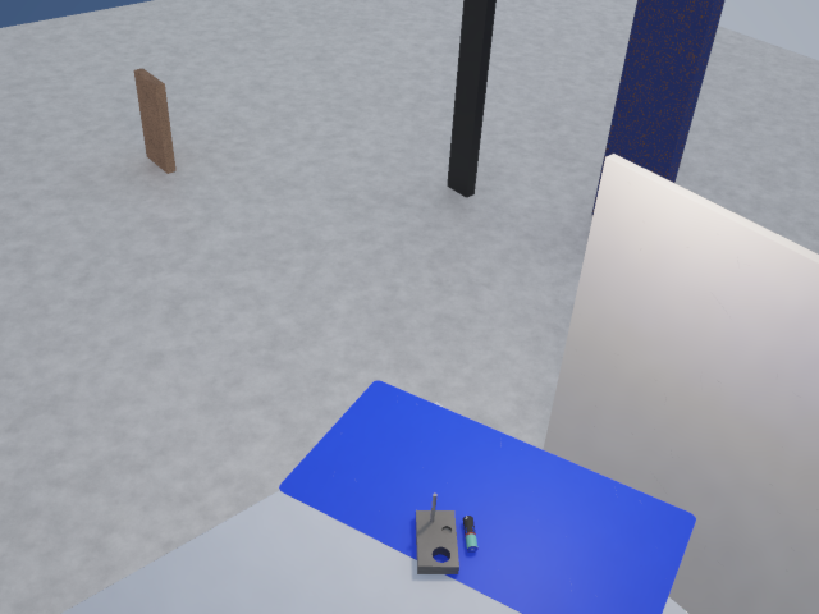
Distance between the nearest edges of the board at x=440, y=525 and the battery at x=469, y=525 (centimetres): 1.1
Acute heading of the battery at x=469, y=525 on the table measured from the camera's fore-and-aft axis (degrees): 6
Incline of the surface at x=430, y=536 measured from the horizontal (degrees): 0
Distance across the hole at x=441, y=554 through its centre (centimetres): 2.4
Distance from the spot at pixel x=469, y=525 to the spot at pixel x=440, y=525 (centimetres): 3.8
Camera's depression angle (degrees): 37
